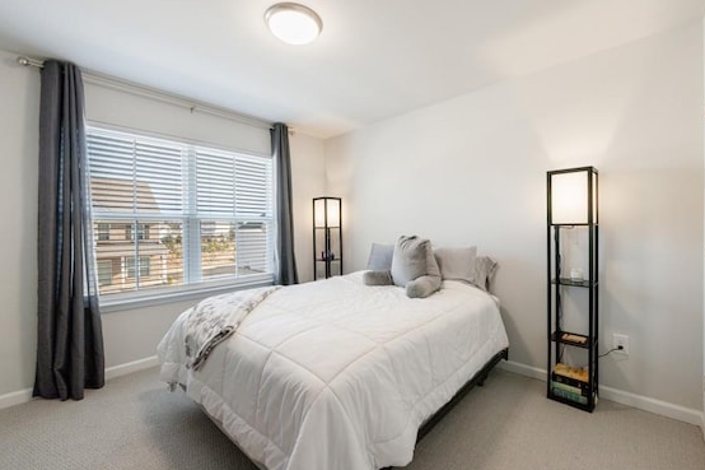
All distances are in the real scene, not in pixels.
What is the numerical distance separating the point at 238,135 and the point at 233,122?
138 millimetres

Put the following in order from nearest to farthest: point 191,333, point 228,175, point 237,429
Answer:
1. point 237,429
2. point 191,333
3. point 228,175

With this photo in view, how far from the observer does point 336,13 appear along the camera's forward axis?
179 centimetres

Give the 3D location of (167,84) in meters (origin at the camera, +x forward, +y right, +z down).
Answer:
(2.76, -1.60, -1.31)

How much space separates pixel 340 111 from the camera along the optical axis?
3.34m

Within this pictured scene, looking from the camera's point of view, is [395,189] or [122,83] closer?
[122,83]

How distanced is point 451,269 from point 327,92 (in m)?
1.93

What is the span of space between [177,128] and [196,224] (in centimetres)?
94

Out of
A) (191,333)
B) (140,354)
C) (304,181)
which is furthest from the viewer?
(304,181)

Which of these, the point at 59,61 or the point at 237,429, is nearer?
the point at 237,429

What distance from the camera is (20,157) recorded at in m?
2.33

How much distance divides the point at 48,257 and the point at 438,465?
286cm

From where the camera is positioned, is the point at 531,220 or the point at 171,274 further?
the point at 171,274

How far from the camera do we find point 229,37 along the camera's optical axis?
2039 millimetres

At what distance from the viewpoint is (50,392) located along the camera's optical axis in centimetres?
237

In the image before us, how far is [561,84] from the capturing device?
2316mm

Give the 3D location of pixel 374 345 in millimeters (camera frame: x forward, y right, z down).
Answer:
(1426, 104, 493)

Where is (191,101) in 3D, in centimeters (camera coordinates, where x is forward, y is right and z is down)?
(309, -155, -130)

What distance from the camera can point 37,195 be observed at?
238 centimetres

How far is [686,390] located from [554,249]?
110 cm

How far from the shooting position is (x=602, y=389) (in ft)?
7.19

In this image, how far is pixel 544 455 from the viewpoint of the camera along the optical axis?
1661mm

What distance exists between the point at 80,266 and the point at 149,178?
3.01ft
